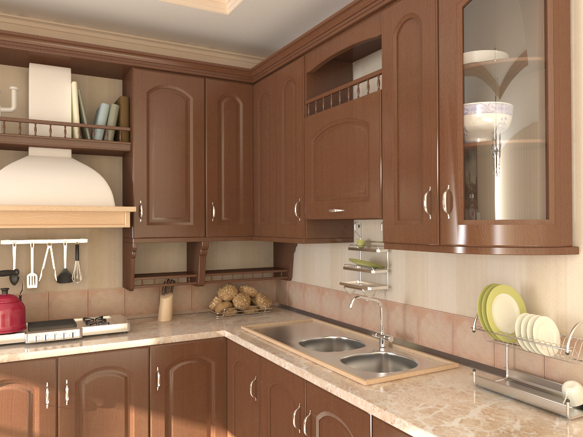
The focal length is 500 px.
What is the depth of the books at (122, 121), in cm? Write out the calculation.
Opposite edges: (122, 96), (122, 141)
Real size ≈ 25.7 cm
Apparent size = 141 - 96 = 45 px
Distance = focal length × real size / apparent size = 500 × 25.7 / 45 = 285.6 cm
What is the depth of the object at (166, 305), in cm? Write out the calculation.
Opposite edges: (166, 293), (165, 321)
Real size ≈ 16.2 cm
Apparent size = √((166 - 165)² + (321 - 293)²) = 28 px
Distance = focal length × real size / apparent size = 500 × 16.2 / 28 = 289.3 cm
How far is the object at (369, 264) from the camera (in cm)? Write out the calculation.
Opposite edges: (349, 260), (384, 268)
Real size ≈ 17.5 cm
Apparent size = √((384 - 349)² + (268 - 260)²) = 36 px
Distance = focal length × real size / apparent size = 500 × 17.5 / 36 = 243.1 cm
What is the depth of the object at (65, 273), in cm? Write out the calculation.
Opposite edges: (64, 242), (68, 283)
Real size ≈ 22.7 cm
Apparent size = √((68 - 64)² + (283 - 242)²) = 41 px
Distance = focal length × real size / apparent size = 500 × 22.7 / 41 = 276.8 cm
